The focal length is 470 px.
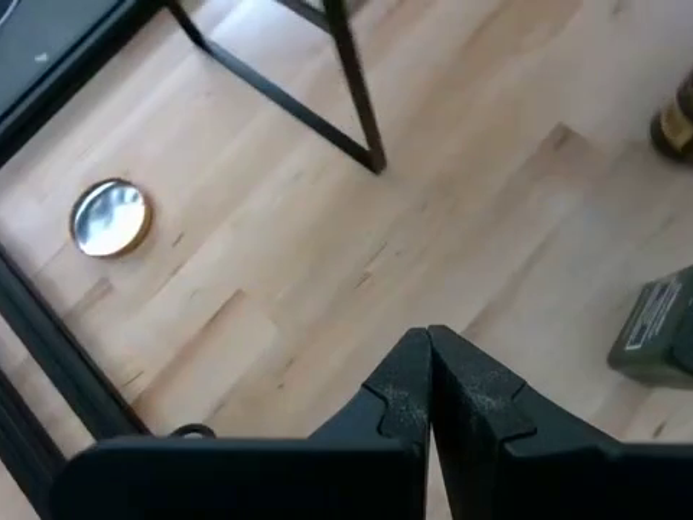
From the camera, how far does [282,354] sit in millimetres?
311

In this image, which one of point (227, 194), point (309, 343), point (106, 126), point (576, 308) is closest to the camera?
point (576, 308)

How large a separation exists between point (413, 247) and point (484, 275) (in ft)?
0.161

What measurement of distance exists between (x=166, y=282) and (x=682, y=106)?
34.5 cm

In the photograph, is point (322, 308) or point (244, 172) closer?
point (322, 308)

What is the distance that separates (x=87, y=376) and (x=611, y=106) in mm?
396

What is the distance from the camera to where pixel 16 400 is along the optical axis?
335 millimetres

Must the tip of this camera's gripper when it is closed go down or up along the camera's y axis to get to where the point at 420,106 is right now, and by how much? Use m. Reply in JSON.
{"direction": "up", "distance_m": 0.130}

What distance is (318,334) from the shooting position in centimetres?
30.9

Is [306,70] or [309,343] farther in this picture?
[306,70]

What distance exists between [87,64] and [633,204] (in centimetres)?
42.8

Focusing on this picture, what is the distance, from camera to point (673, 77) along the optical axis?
0.296m

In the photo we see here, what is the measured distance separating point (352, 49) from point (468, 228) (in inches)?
5.58

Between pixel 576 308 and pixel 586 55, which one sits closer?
pixel 576 308

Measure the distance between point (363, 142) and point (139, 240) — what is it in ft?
0.585

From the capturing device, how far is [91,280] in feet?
1.168

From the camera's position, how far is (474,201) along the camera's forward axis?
30.6 centimetres

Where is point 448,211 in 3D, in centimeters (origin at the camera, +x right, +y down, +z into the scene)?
(6.8, -3.2, 30.9)

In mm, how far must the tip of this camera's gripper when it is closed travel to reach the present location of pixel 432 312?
191

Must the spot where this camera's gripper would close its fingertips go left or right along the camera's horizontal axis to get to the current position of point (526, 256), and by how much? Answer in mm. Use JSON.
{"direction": "right", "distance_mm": 97}

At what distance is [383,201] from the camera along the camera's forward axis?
32.1 centimetres

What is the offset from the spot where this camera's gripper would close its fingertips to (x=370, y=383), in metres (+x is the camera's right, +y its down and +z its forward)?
(-0.014, 0.000, -0.035)

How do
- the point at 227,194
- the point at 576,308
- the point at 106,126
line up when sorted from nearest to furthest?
the point at 576,308 → the point at 227,194 → the point at 106,126

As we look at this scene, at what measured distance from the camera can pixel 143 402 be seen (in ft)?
1.065

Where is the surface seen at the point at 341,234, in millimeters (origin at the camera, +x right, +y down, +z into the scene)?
(-3, -17, 322)

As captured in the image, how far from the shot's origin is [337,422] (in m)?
0.063

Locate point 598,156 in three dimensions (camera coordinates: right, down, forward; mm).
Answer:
(165, -68, 295)
